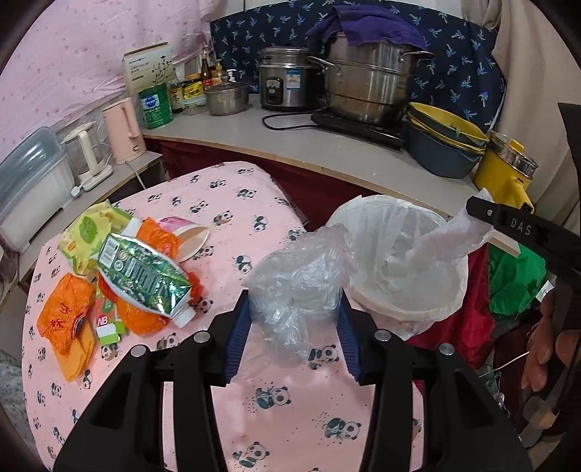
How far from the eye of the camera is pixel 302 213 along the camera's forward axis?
70.7 cm

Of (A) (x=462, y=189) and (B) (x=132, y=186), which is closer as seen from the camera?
(A) (x=462, y=189)

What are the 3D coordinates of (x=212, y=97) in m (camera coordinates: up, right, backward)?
(0.520, -0.296, -0.689)

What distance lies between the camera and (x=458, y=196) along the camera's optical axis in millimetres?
404

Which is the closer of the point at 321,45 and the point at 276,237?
the point at 276,237

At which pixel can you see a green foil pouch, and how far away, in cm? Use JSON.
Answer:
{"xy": [145, 272], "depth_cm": 20.4}

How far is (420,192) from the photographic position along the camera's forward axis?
0.400 m

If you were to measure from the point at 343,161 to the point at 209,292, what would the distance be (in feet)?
1.240

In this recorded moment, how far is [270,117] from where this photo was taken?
69.4cm

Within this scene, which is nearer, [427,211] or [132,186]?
[427,211]

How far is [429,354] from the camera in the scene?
6.4 centimetres

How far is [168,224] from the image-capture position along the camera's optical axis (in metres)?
0.312

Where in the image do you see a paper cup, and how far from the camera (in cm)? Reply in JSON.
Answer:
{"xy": [192, 236], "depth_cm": 31.4}

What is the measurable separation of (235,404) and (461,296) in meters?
0.322

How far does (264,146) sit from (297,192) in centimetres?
18.6

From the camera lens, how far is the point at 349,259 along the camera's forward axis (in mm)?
118

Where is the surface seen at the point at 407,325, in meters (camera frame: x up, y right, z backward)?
(-0.128, 0.166, -0.271)

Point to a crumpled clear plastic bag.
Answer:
(298,283)

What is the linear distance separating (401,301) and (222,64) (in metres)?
1.410

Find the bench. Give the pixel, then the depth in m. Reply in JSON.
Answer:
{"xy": [225, 195], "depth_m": 0.419}

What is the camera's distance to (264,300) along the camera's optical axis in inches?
4.28
